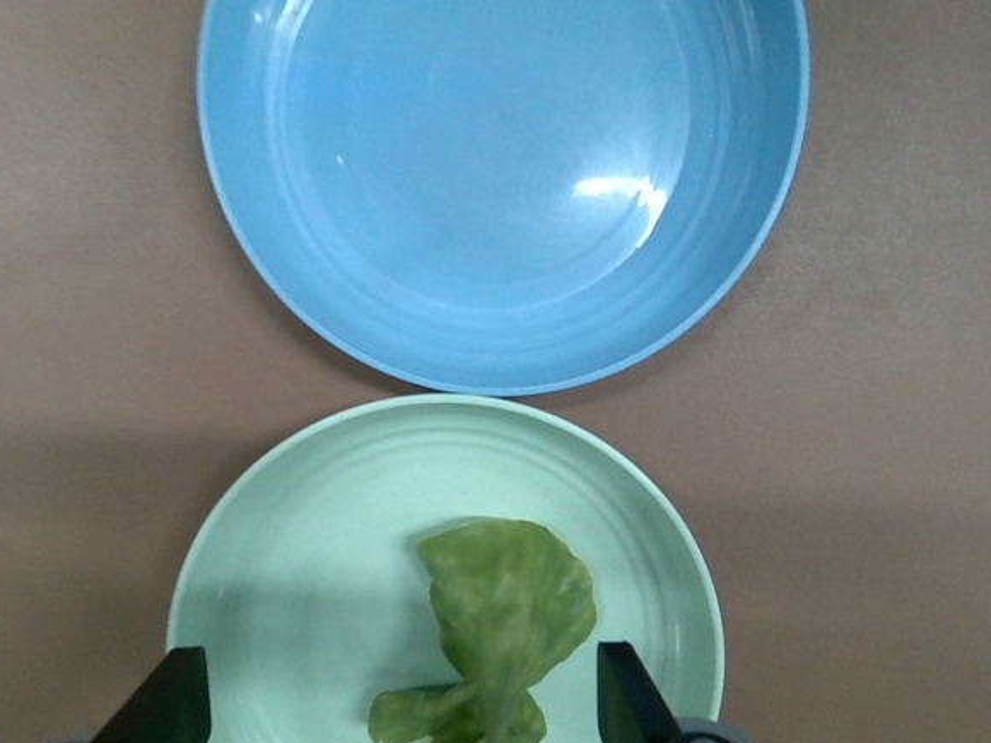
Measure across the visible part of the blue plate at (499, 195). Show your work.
Physical size ≈ 18.2 cm
Edges: (221, 198), (783, 198)
Apparent size = 783 - 221 = 562 px
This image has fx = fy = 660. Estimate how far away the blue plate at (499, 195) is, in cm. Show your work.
Depth = focal length * physical size / apparent size = 660 * 18.2 / 562 = 21.4 cm
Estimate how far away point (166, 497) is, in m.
0.25
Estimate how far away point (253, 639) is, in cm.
25.0
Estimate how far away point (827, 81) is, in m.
0.23
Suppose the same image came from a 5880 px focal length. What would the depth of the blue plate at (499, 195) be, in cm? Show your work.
Depth = focal length * physical size / apparent size = 5880 * 18.2 / 562 = 190.4 cm
